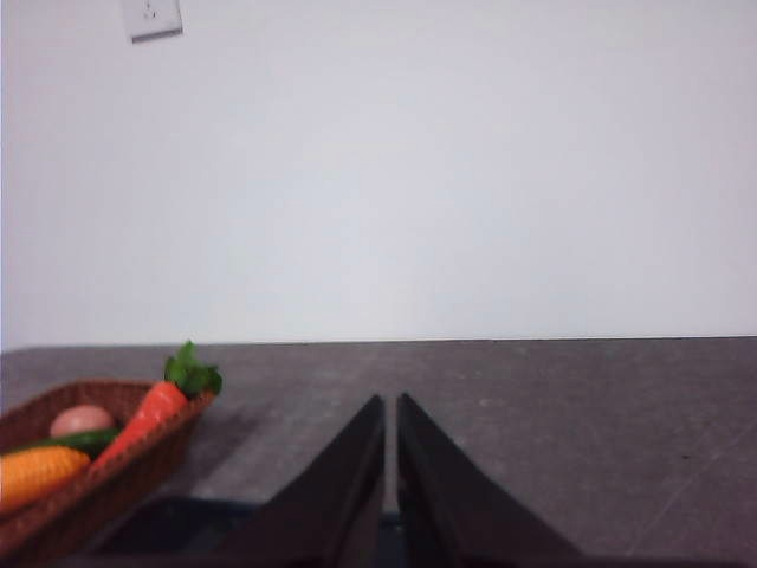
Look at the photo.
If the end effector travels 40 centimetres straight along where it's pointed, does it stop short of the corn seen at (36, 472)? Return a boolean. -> False
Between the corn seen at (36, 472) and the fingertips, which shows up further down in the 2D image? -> The corn seen at (36, 472)
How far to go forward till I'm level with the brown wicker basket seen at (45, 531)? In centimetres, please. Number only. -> 16
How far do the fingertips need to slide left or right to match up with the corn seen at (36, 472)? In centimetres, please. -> left 28
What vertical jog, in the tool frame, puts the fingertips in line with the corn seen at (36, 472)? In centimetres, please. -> down 22
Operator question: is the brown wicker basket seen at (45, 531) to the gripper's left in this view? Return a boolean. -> True
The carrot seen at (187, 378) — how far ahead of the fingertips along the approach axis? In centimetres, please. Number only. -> 34
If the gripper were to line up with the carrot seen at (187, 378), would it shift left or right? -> left
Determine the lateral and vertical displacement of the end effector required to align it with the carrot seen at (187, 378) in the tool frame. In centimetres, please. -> left 19 and down 20
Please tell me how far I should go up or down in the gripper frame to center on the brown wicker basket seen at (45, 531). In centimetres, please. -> down 21
